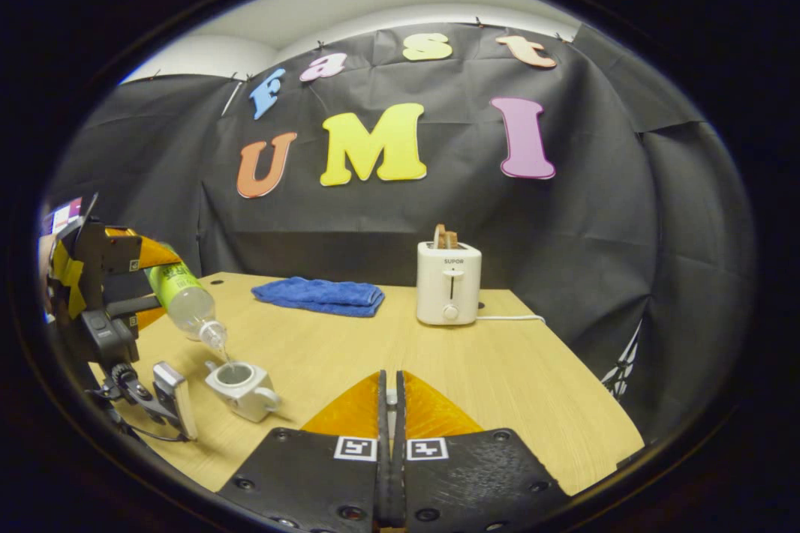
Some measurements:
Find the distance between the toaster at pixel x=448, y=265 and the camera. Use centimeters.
approximately 43.5 cm
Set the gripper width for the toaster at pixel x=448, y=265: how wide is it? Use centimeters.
approximately 12.4 cm
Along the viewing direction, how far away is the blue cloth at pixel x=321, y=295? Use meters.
approximately 0.581 m
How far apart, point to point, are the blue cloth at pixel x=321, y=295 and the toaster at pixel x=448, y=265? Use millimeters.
approximately 331 mm
